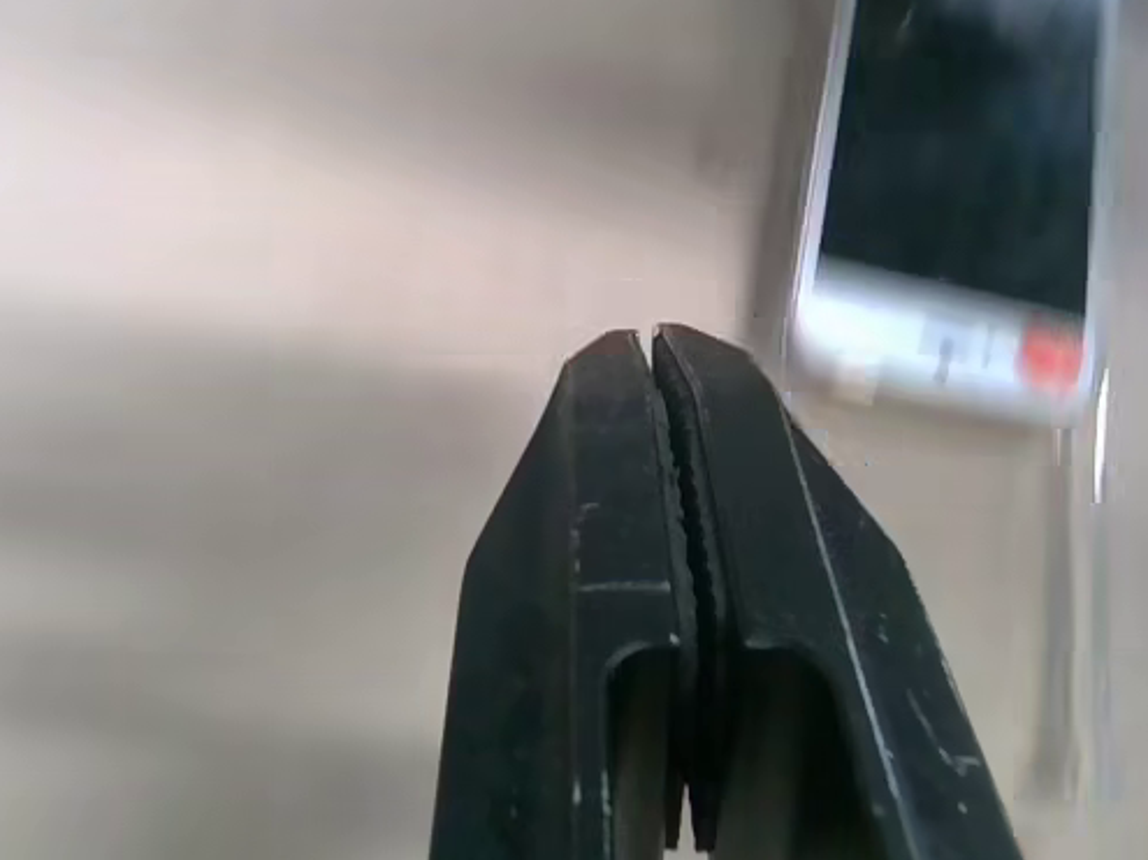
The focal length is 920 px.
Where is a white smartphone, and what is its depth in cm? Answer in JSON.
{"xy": [947, 270], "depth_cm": 16.2}
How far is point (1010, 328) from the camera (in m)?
0.157
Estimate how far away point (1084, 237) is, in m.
0.166
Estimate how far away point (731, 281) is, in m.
0.156
